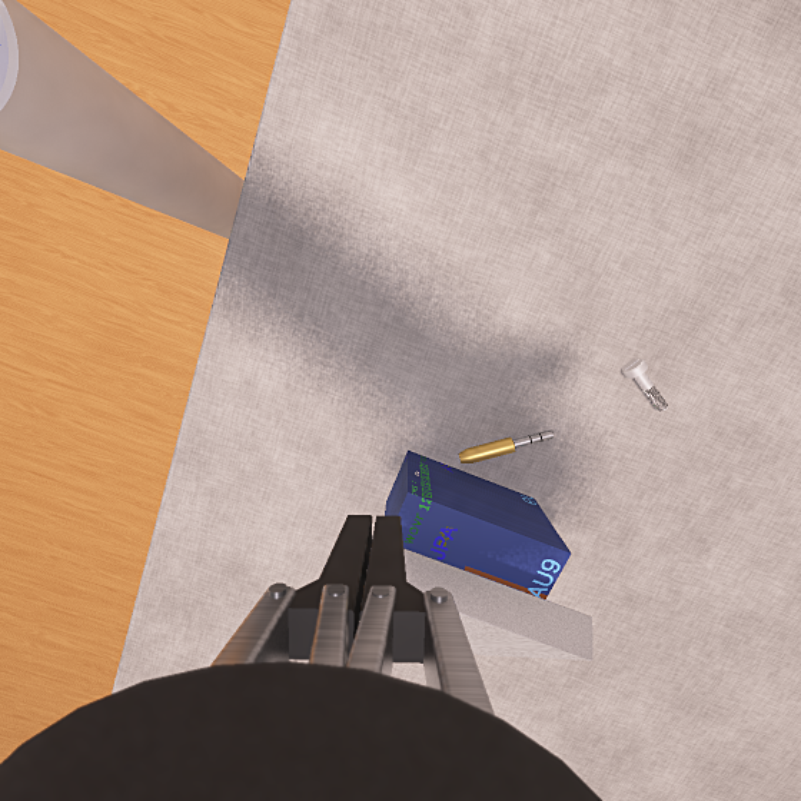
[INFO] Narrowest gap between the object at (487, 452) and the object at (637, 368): 62 millimeters
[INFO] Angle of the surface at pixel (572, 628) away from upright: 43 deg
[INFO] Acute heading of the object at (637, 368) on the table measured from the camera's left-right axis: 50 deg
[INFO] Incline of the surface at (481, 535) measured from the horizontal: 0 deg
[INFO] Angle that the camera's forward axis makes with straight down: 13 deg
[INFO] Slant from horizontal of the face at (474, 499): 90 deg
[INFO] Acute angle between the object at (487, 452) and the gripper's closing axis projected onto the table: 18 deg
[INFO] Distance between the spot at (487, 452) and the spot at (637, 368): 115 millimeters
